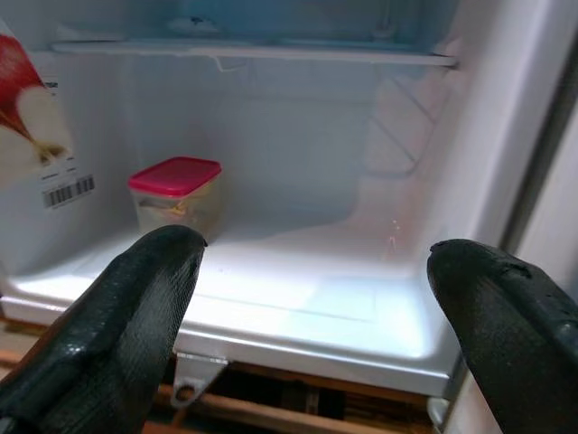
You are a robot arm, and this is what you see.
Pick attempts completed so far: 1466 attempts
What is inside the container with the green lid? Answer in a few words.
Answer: The container's lid is pinkish-red, not green.
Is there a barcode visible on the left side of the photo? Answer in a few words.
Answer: Yes, there is.
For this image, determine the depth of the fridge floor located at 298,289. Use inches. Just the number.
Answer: 12.5
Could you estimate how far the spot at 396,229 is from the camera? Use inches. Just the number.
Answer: 15.4
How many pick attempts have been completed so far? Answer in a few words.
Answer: 1466 attempts
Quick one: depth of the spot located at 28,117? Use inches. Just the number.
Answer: 11.4
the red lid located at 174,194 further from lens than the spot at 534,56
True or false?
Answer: true
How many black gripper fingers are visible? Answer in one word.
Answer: Two
